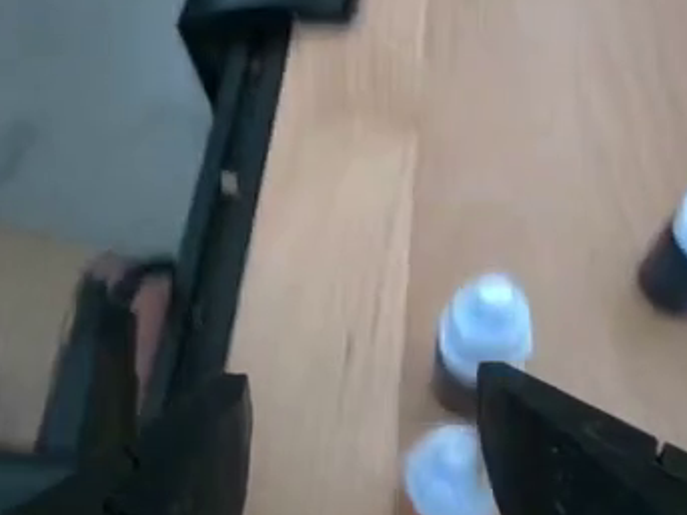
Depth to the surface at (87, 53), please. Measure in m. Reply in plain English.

Looking through the camera, the surface at (87, 53) is about 1.252 m away.

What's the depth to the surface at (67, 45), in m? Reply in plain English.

The distance between the lens and the surface at (67, 45) is 1.269 m.

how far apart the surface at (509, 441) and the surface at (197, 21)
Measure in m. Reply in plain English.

A straight line from the surface at (509, 441) to the surface at (197, 21) would be 0.178 m long.

